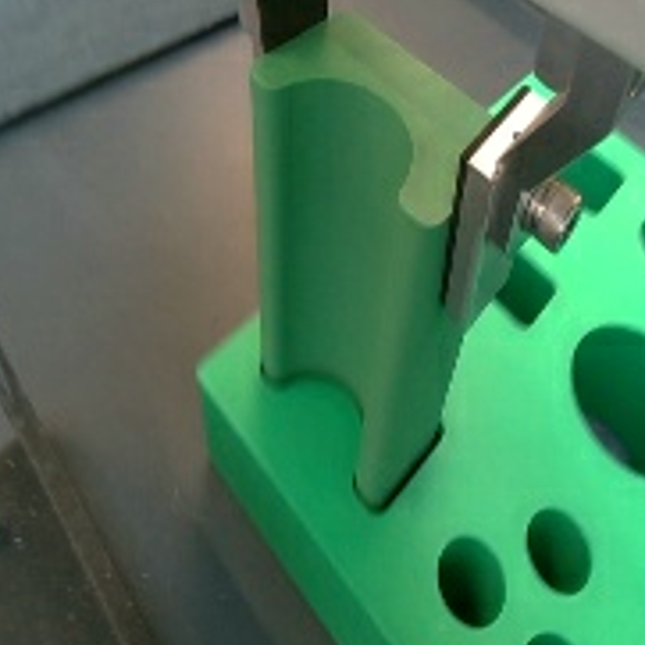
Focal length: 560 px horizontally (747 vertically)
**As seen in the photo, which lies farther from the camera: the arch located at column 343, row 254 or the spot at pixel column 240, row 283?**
The spot at pixel column 240, row 283 sits farther back.

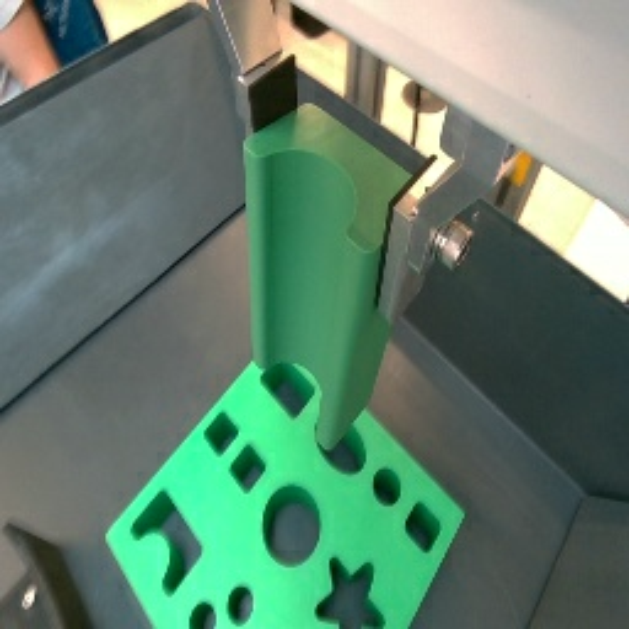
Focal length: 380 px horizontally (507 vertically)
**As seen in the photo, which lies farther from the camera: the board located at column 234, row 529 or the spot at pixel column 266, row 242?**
The board located at column 234, row 529 sits farther back.

